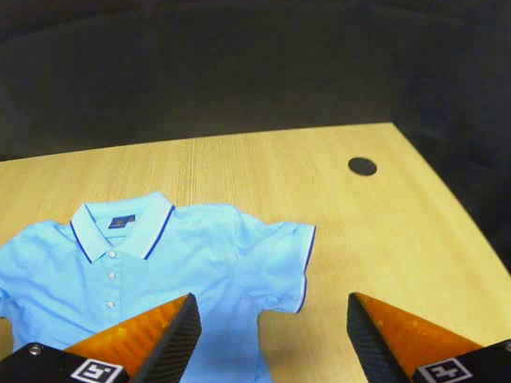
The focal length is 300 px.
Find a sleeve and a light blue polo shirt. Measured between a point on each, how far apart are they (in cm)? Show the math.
Sleeve: at (271, 244), depth: about 38.0 cm
Light blue polo shirt: at (87, 271), depth: about 33.2 cm
Offset in the image plane: about 25.0 cm
Depth offset = 38.0 - 33.2 = 4.8 cm
Straight-line distance = sqrt(offset in the image plane^2 + depth offset^2) = sqrt(25.0^2 + 4.8^2) = 25.5 cm
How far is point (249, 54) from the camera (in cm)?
44.1
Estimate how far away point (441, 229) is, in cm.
39.6
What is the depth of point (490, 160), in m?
0.57
